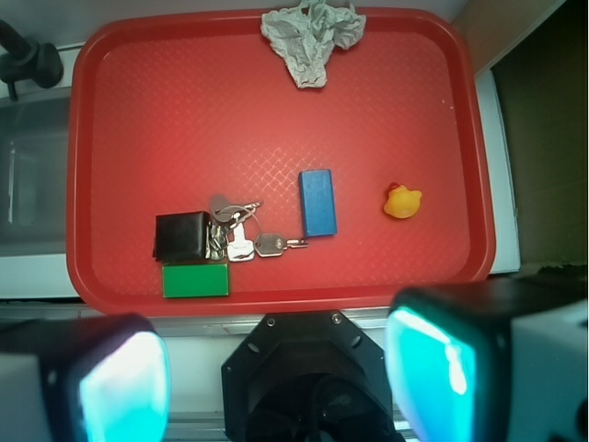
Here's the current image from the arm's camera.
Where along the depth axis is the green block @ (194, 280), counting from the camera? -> Around 27.8 centimetres.
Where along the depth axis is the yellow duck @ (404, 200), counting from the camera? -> Around 27.8 centimetres.
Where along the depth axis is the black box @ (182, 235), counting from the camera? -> Around 27.5 centimetres.
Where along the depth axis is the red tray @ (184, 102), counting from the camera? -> Around 30.5 centimetres.
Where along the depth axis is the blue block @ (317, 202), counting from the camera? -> Around 28.5 centimetres.
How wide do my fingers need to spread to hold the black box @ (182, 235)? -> I'd say 5.0 centimetres.
